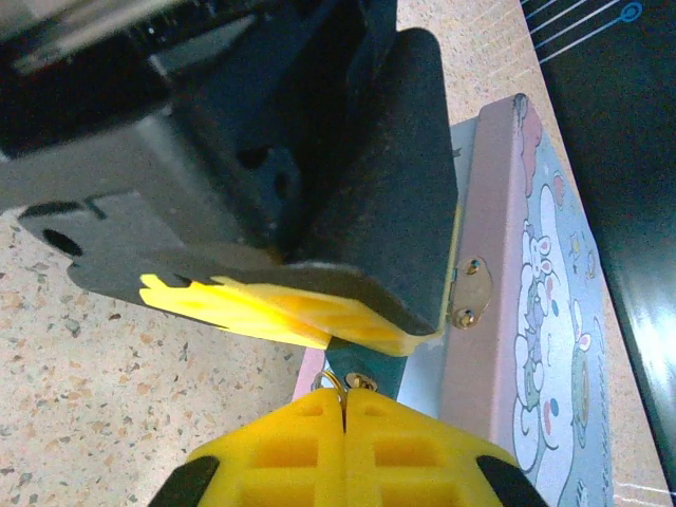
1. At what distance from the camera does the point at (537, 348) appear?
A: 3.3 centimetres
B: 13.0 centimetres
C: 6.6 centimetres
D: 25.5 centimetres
B
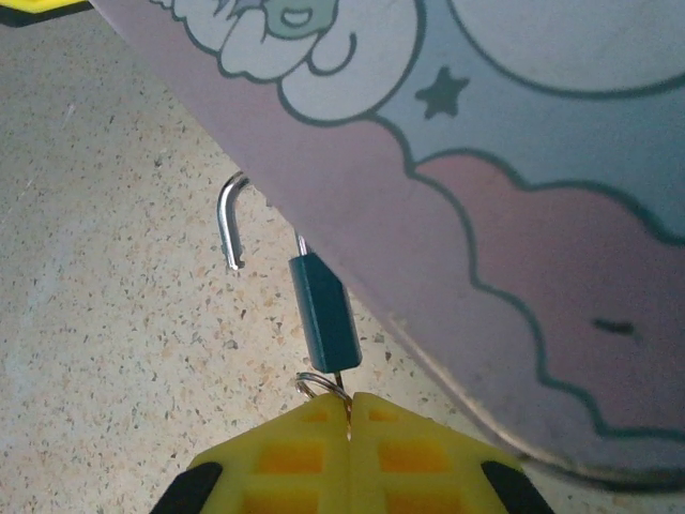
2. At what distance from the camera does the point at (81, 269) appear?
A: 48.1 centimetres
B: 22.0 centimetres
B
